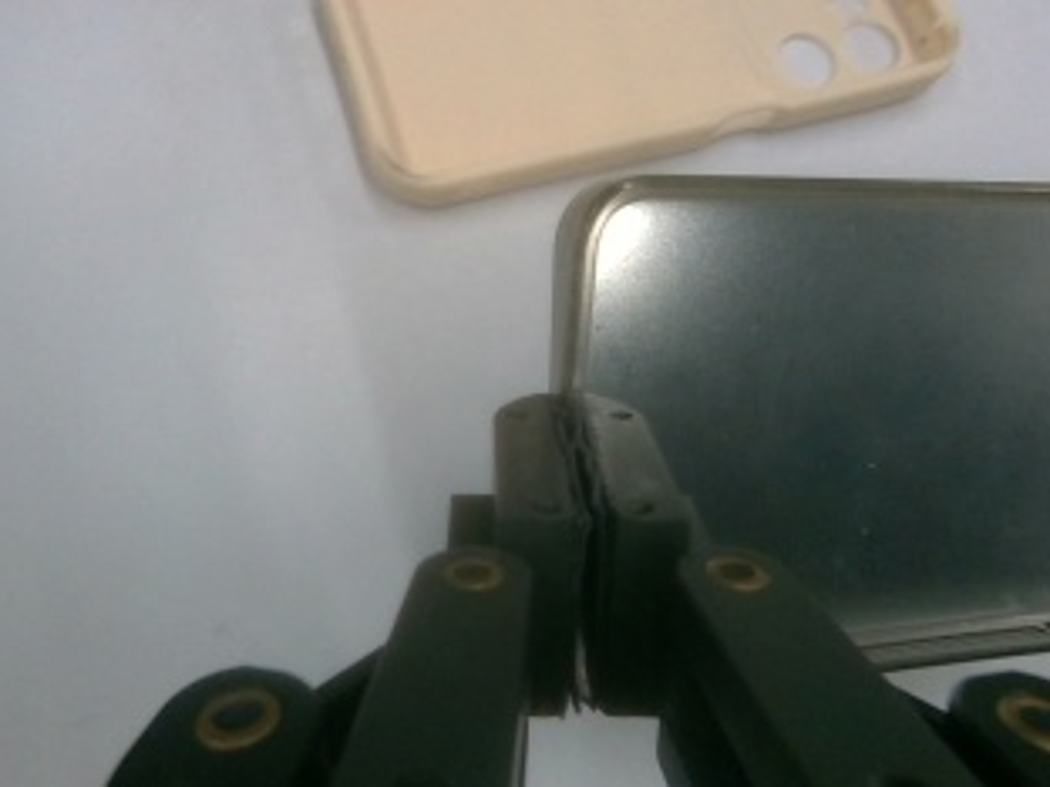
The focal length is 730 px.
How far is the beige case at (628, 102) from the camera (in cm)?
20.2
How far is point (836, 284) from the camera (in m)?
0.10
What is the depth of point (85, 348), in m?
0.17
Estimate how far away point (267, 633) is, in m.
0.16
